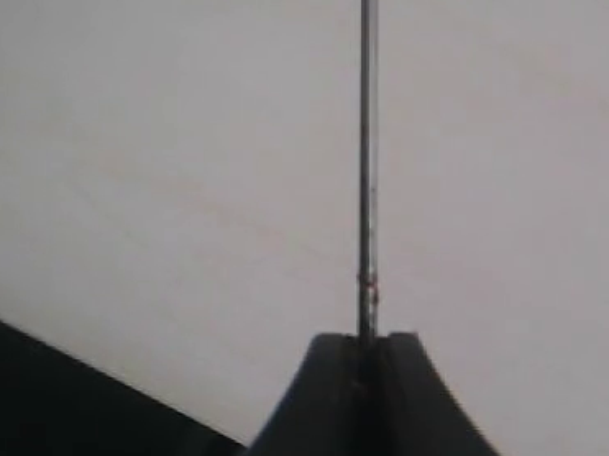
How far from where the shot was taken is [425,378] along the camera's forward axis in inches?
3.98

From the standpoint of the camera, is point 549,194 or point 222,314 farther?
point 222,314

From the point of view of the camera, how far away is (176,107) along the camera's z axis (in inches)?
11.72

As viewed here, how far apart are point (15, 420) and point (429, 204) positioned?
18.4 cm

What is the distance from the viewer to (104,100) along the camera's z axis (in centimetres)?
30.3

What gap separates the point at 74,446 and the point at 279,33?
0.599 feet

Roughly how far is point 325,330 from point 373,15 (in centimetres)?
11.6

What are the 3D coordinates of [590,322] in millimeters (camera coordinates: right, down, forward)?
(100, 33, 281)

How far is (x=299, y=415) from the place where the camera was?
0.09 metres

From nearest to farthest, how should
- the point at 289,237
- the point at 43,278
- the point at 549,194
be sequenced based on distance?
1. the point at 549,194
2. the point at 289,237
3. the point at 43,278

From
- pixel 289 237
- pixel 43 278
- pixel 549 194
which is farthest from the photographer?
pixel 43 278

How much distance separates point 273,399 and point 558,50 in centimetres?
16.3

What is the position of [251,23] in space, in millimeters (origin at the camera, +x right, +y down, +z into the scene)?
(-19, -73, 288)

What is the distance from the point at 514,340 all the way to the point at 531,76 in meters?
0.09

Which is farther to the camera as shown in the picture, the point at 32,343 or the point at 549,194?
the point at 32,343

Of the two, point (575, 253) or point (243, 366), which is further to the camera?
point (243, 366)

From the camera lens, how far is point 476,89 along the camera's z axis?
276 mm

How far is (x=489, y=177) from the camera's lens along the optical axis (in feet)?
0.92

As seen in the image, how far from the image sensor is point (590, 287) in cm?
27.9

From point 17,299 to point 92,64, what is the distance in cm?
9.5

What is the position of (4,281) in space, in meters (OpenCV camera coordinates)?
(-0.114, 0.020, 0.322)

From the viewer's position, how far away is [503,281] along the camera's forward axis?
0.934 feet

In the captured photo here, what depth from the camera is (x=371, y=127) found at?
0.28 metres
